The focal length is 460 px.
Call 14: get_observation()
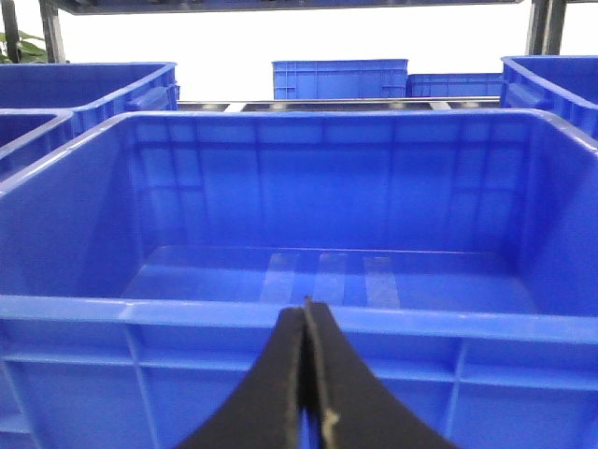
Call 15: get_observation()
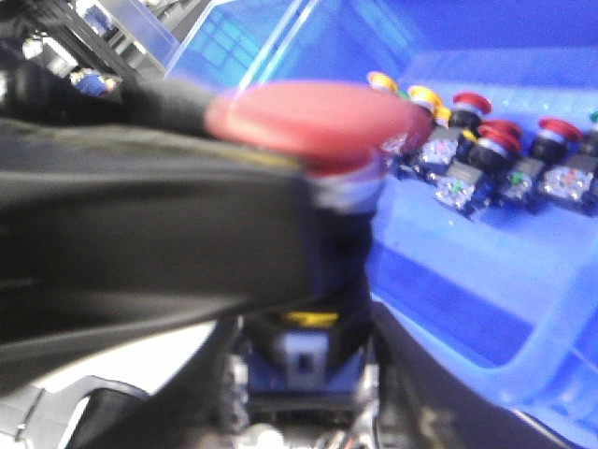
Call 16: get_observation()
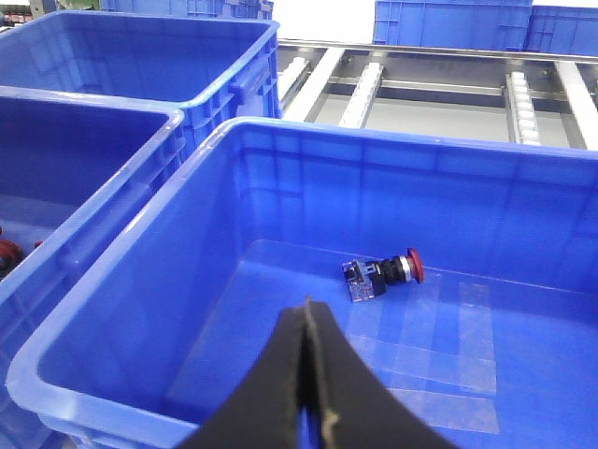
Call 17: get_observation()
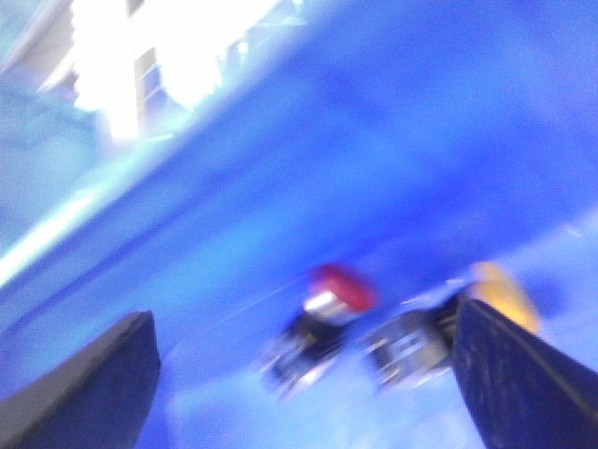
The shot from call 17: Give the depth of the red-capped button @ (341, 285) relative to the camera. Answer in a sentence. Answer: The red-capped button @ (341, 285) sits about 10.7 inches away.
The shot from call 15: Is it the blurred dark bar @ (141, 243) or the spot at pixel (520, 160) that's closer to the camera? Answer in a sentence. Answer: The blurred dark bar @ (141, 243) is nearer the lens.
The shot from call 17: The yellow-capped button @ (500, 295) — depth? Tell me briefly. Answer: Maybe 9.2 inches.
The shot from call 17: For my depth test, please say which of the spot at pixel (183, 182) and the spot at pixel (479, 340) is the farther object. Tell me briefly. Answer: The spot at pixel (183, 182), by depth.
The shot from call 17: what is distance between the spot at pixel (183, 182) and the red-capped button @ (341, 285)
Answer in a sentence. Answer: It's about 4.4 inches.
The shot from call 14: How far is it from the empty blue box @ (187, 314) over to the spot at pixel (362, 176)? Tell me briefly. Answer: Somewhere around 12.9 inches.
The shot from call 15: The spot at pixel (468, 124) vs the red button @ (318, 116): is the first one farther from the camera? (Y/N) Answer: Y
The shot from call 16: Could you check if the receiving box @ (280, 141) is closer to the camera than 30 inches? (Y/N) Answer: Y
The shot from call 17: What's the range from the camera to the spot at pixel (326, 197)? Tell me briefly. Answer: About 9.8 inches.
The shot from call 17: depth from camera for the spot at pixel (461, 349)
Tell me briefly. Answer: 4.4 inches.
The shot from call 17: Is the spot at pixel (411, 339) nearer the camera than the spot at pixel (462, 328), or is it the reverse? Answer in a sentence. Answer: The nearer one is the spot at pixel (462, 328).
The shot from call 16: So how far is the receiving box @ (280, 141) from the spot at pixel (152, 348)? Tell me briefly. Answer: Straight line: 9.0 inches.
